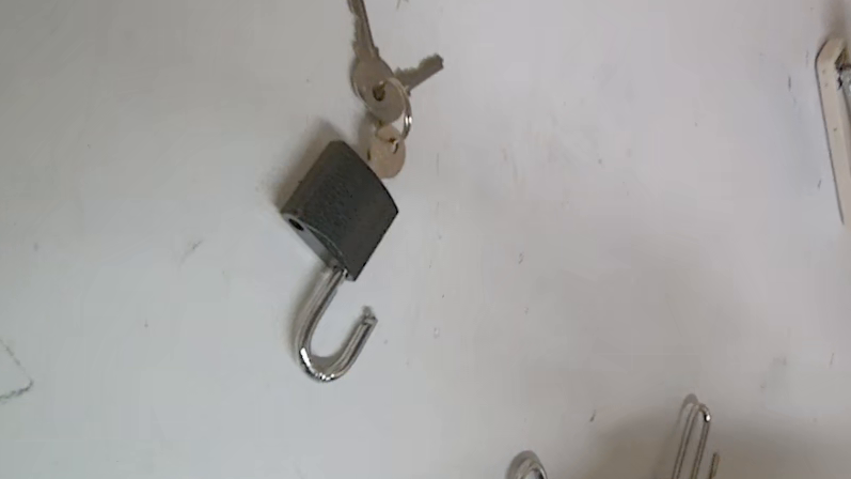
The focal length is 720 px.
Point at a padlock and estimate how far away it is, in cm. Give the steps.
Position in the image: (341, 209)
Opposite edges: (309, 373), (351, 148)
Size in pixels = sqrt((351 - 309)**2 + (373 - 148)**2) = 229 px
True size ~ 6.7 cm
Distance from the camera = focal length * true size / size in pixels = 720 * 6.7 / 229 = 21.1 cm
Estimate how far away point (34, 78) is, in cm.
17.0
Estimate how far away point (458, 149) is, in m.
0.272
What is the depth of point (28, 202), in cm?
17.0
